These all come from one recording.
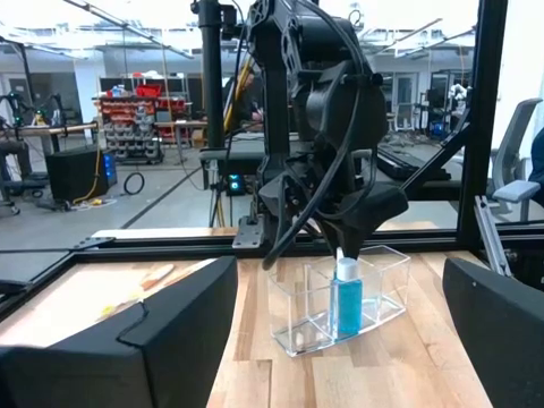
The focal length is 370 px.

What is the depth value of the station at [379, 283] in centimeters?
Roughly 55.1 centimeters.
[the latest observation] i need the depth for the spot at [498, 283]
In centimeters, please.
Roughly 8.0 centimeters.
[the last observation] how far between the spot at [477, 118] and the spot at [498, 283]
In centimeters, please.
Roughly 61.6 centimeters.
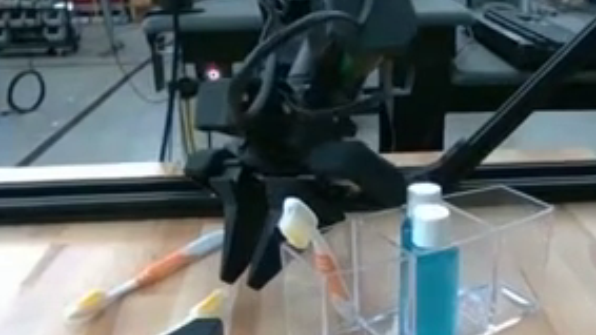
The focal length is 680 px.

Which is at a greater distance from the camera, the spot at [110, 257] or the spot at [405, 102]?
The spot at [405, 102].
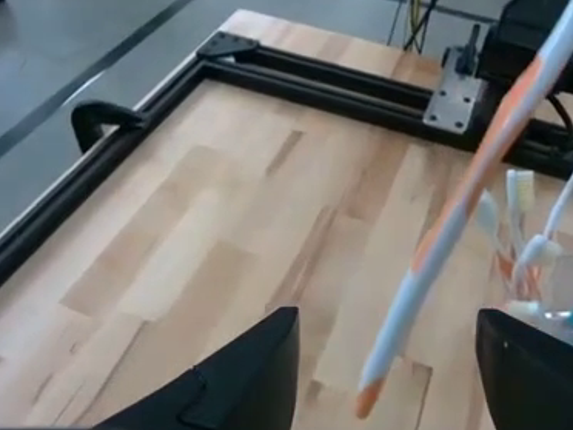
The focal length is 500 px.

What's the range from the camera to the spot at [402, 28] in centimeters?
Roughly 243.8 centimeters.
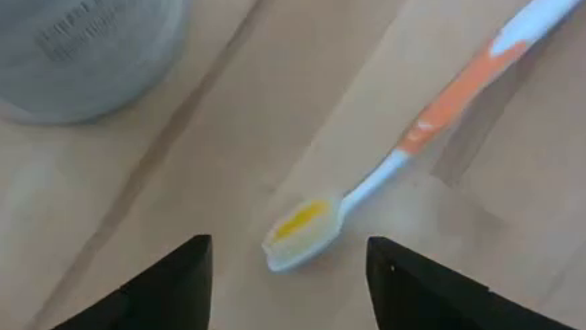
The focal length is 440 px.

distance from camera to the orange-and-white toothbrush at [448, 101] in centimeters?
Roughly 17.3 centimeters.
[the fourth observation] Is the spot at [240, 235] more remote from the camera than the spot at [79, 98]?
Yes.
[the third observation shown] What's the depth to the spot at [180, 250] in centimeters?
Roughly 46.5 centimeters.
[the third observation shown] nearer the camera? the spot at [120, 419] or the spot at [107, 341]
The spot at [120, 419].
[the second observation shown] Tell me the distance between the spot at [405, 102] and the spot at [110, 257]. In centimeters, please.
Roughly 51.9 centimeters.
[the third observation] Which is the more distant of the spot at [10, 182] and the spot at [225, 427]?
The spot at [10, 182].
